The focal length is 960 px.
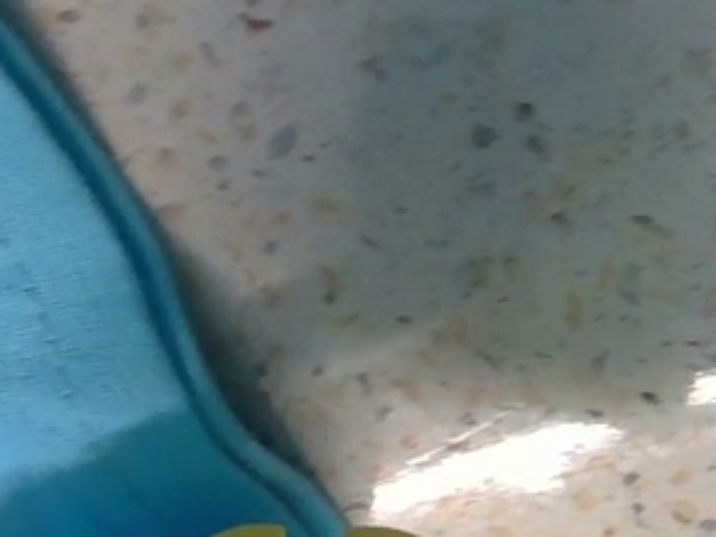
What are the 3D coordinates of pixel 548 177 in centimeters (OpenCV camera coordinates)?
(1.9, -0.9, 9.6)

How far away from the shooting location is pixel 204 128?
0.336ft

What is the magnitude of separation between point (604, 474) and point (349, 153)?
45 mm

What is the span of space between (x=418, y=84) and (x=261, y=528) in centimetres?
4.5

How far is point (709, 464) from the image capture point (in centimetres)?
10.5

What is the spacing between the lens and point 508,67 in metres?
0.092

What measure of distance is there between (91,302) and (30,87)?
0.088ft

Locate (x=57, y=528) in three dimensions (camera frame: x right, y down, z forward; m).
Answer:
(-0.041, 0.036, 0.132)

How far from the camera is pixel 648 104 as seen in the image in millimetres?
91

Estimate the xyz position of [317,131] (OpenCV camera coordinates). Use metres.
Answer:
(-0.004, -0.014, 0.099)

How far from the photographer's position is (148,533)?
0.126 m

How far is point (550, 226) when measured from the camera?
3.86 inches

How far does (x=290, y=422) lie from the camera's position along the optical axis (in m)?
0.116

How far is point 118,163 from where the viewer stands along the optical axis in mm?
106

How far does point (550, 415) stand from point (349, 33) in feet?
0.153

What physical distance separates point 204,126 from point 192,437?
3.9cm

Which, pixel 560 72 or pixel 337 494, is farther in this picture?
pixel 337 494

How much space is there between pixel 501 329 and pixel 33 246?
56 mm

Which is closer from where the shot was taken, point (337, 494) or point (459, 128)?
point (459, 128)

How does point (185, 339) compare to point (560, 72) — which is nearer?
point (560, 72)

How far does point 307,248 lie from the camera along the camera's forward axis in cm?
10.5
